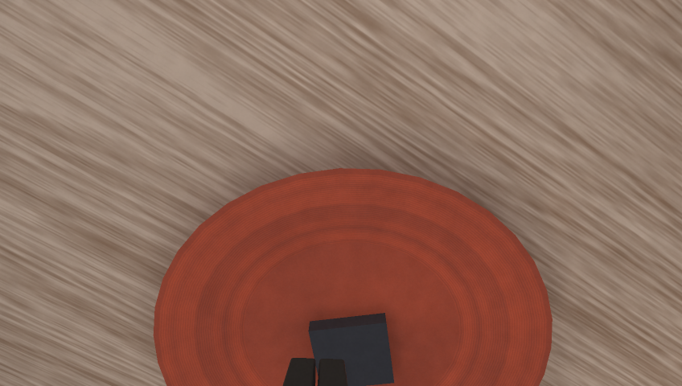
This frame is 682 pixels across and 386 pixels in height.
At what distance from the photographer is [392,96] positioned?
225 millimetres

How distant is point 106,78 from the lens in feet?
0.732

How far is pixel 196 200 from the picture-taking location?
0.248 m

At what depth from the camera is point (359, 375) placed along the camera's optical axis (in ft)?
0.907

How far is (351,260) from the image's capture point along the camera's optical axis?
10.10 inches

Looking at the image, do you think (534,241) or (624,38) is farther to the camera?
(534,241)

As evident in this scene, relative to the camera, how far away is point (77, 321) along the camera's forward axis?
0.920ft

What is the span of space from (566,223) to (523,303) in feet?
0.173

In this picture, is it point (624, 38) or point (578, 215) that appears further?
point (578, 215)

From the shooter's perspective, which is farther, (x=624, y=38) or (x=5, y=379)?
(x=5, y=379)

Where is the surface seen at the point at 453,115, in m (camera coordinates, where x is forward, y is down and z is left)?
(0.228, -0.041, -0.060)

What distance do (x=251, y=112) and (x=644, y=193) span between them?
22.5 cm

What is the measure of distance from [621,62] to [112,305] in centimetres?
32.6

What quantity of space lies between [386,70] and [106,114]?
15.1 cm

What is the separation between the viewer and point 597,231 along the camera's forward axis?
25.2cm

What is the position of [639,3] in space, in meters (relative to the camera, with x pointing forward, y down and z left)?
(0.207, -0.092, -0.144)

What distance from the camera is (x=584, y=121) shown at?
0.749ft
